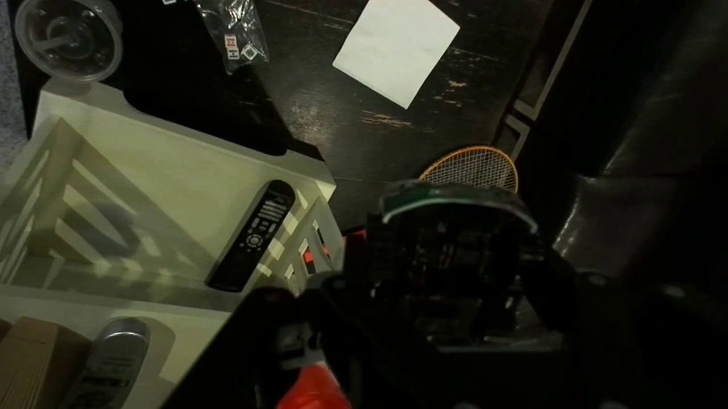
Please tell me whether the spot at (170, 336) or the spot at (63, 65) is farther from the camera. Tell me briefly.
=> I think the spot at (63, 65).
I want to know how far the spot at (242, 72) is from the spot at (118, 96). In cm, please. Tell me briefly.
=> Straight line: 17.9 cm.
For this image, is the spot at (98, 201) less than 30 cm away from the camera?
=> no
Compute the depth of the spot at (118, 96) in camera coordinates. In cm, please. Tell me briefly.
=> About 59.7 cm from the camera.
how far between the spot at (91, 247) and the spot at (170, 336)
In cm, please. Tell me briefly.
=> Approximately 38.3 cm.
How far back from the lens is the spot at (379, 367)? In cm, please. Tell me briefly.
=> I'd estimate 8.8 cm.
